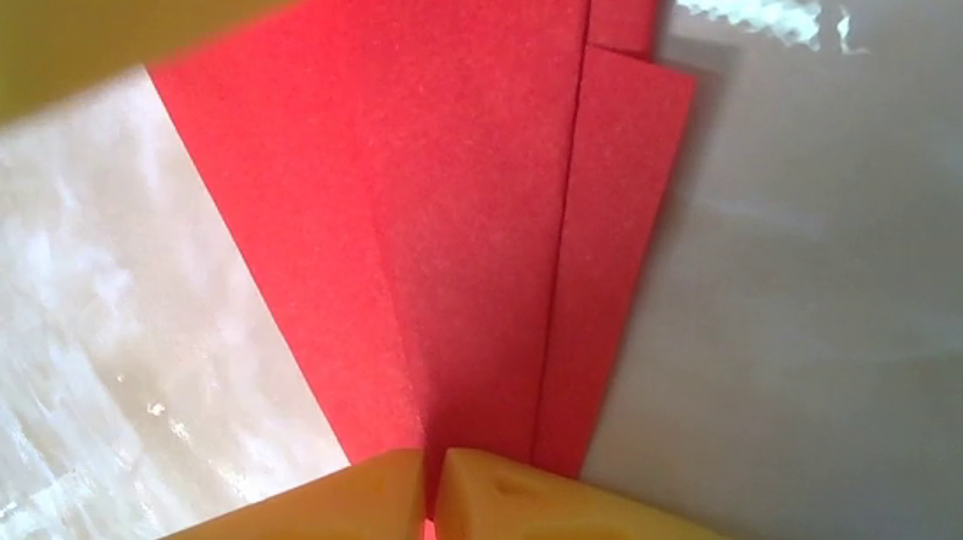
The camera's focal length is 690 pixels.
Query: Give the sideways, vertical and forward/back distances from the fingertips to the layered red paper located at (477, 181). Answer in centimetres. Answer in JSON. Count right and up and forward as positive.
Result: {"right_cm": 0.3, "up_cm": 4.4, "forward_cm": 0.0}
